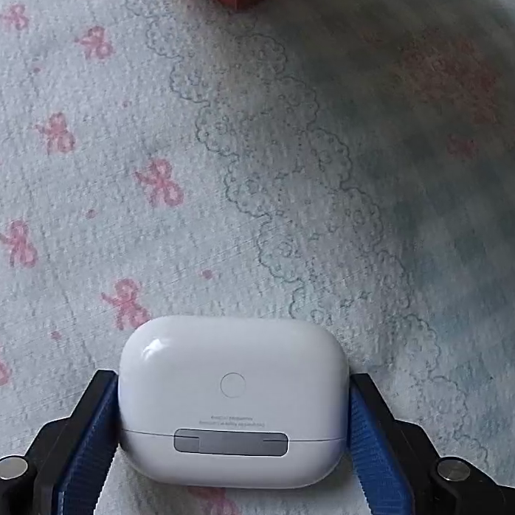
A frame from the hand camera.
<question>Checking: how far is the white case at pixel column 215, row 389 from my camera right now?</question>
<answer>9.9 centimetres.</answer>
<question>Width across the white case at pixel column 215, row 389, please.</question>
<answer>5.4 centimetres.</answer>
